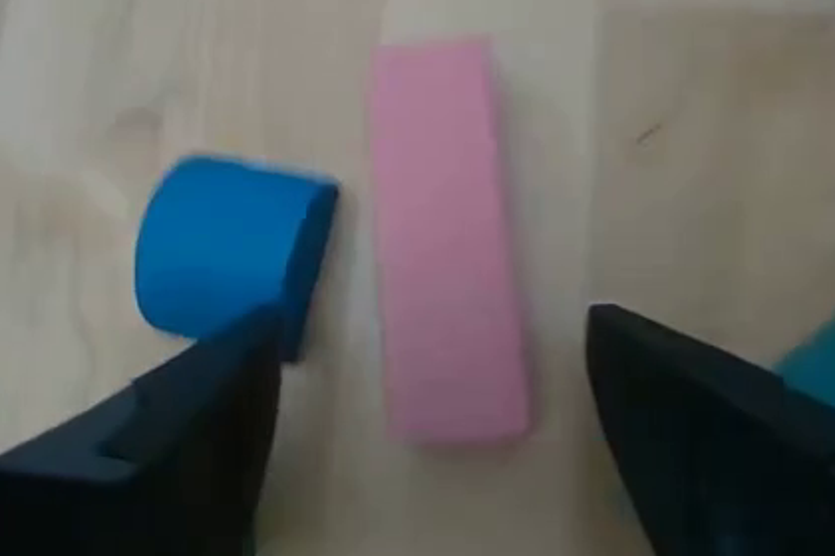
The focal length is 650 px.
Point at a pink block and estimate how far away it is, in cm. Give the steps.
Location: (420, 183)
Edges: (426, 45), (462, 441)
Apparent size = sqrt((462 - 426)**2 + (441 - 45)**2) = 398 px
Actual size ~ 7.6 cm
Distance = focal length * actual size / apparent size = 650 * 7.6 / 398 = 12.4 cm
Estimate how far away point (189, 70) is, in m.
0.148
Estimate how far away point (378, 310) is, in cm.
13.0
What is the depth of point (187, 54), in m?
0.149
